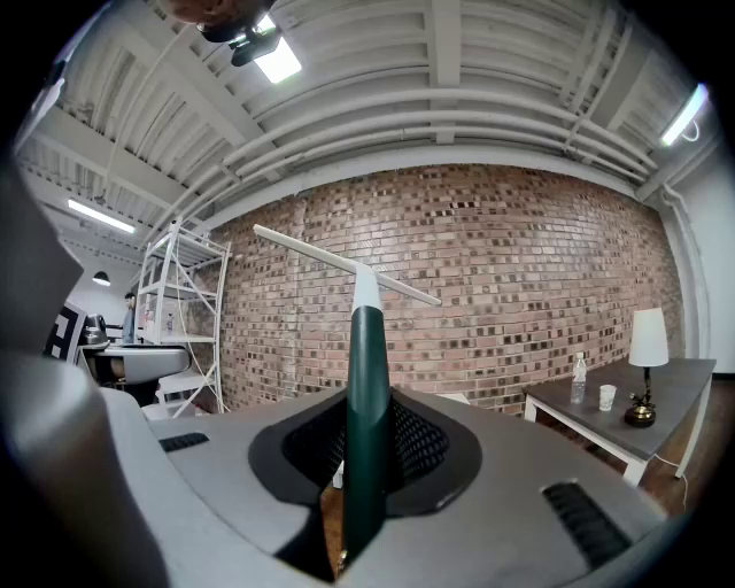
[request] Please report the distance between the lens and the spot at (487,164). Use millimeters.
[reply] The camera is 1089 mm from the spot at (487,164).
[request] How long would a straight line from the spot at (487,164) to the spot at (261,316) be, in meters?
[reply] That's roughly 2.265 m.
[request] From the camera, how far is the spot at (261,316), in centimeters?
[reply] Close to 124.6 cm.
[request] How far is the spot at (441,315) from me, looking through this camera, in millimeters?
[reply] Around 954 mm.
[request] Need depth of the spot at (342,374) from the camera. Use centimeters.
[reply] Its depth is about 101.3 cm.
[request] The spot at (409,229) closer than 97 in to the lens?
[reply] yes
